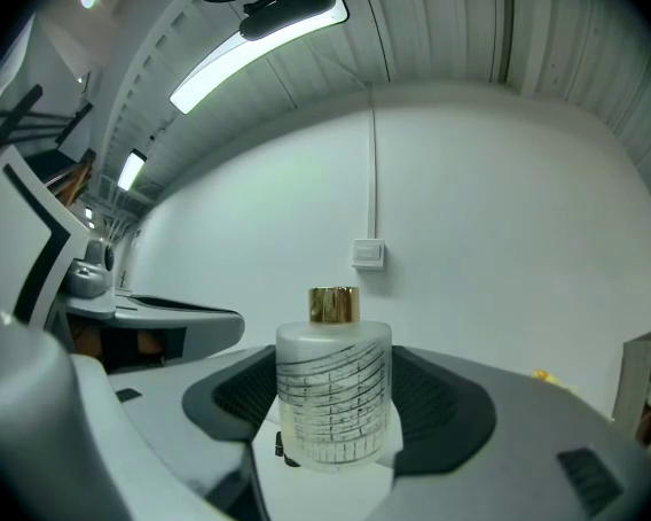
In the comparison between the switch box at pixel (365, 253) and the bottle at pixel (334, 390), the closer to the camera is the bottle.
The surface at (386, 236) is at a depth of 52 cm.
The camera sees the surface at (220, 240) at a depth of 86 cm.
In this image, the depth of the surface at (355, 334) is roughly 7 cm.
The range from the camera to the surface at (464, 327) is 36 cm.
